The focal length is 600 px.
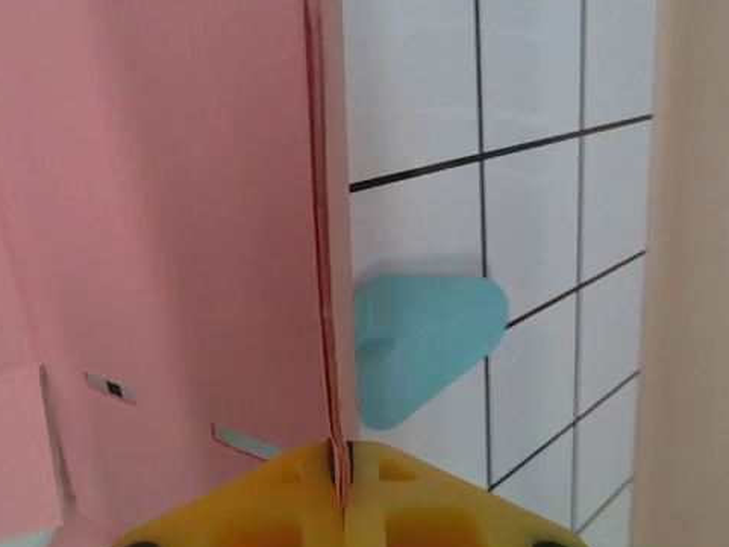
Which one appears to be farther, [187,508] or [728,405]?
[728,405]

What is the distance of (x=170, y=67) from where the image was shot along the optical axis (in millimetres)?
107

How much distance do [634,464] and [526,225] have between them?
11.65 inches

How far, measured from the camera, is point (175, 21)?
4.03 inches

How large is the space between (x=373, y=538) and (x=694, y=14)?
0.476m

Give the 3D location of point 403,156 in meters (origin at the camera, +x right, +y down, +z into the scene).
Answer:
(0.017, -0.052, 0.268)

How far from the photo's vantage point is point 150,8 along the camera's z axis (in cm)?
10.5

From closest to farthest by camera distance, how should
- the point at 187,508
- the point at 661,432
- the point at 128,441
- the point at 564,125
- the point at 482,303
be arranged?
the point at 187,508
the point at 128,441
the point at 482,303
the point at 564,125
the point at 661,432

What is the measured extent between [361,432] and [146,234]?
0.593ft

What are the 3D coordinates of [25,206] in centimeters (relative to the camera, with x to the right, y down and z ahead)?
(-8.6, -1.7, 14.5)

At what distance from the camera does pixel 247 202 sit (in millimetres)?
107

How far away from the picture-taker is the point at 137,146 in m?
0.119

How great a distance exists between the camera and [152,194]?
0.121 meters

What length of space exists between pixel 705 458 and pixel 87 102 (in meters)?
0.554

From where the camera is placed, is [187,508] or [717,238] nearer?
[187,508]

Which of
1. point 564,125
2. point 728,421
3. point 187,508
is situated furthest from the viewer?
point 728,421

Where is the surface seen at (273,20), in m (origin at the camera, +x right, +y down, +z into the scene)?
(-0.014, -0.038, 0.089)

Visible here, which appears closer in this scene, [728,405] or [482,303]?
[482,303]

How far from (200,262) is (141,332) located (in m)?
0.031

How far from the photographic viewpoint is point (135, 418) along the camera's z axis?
0.153 meters

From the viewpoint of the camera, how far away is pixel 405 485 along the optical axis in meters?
0.077

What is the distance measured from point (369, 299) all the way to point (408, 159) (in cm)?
6.5

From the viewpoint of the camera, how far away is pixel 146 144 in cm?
11.7
